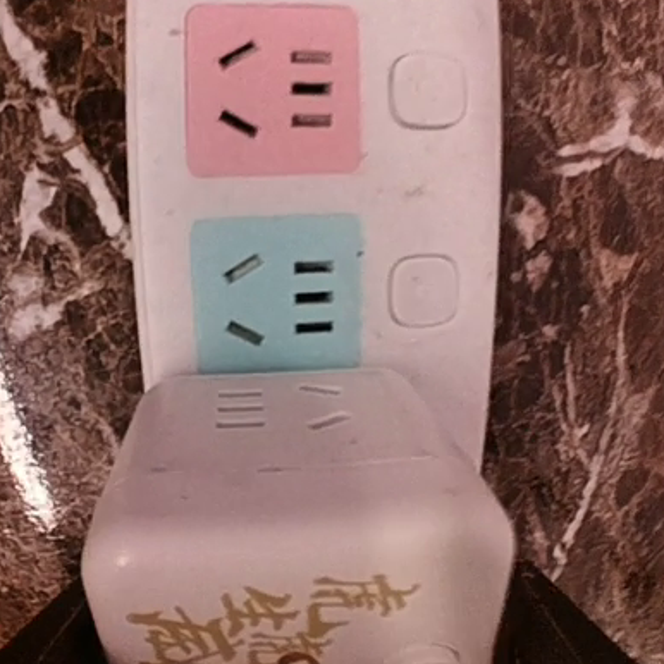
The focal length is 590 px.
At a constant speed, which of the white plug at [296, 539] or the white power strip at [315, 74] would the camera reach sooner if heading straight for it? the white plug
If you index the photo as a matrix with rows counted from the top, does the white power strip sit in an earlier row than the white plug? yes
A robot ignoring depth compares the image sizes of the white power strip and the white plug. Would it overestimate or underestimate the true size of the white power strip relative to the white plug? underestimate
